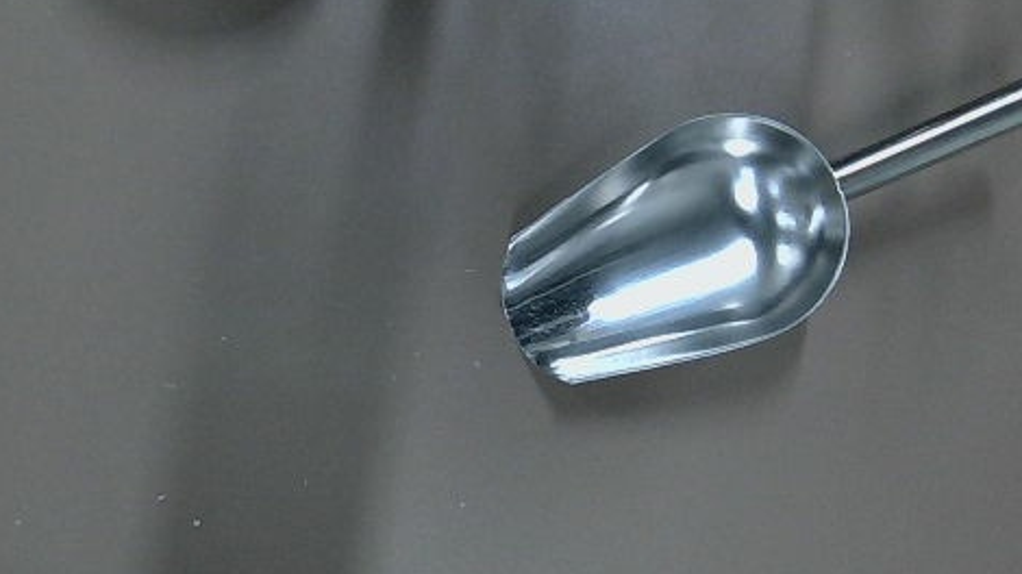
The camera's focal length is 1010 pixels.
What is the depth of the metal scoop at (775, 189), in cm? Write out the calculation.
Physical span ≈ 8.4 cm
Opposite edges: (751, 117), (814, 306)
Apparent span = √((814 − 751)² + (306 − 117)²) = 199 px
Distance from the camera = focal length × physical span / apparent span = 1010 × 8.4 / 199 = 42.6 cm
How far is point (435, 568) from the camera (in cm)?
44.3
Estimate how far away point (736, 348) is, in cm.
42.0
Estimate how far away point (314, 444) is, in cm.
45.0
